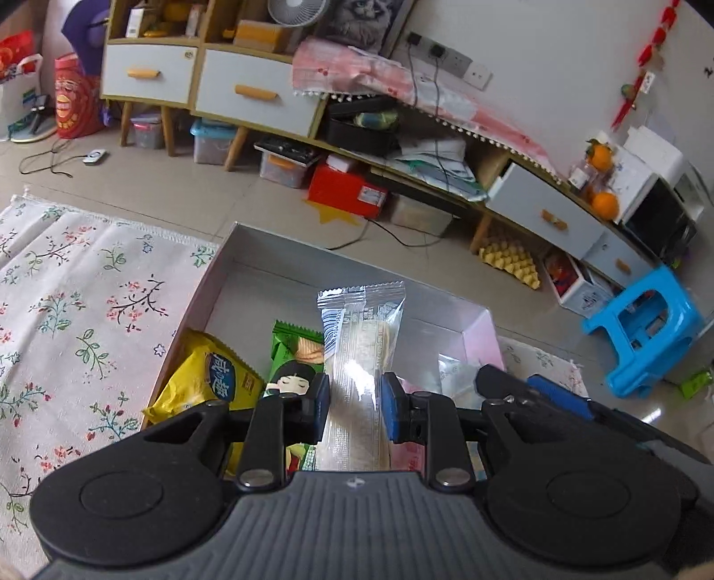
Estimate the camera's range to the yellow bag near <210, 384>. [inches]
6.4 in.

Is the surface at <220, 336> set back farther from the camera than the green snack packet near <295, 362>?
Yes.

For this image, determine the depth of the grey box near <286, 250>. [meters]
0.265 m.

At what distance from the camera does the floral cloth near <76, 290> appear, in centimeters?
19.7 cm.

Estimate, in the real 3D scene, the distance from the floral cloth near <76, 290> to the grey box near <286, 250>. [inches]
7.2 in.

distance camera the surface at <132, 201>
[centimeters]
71.9 cm.

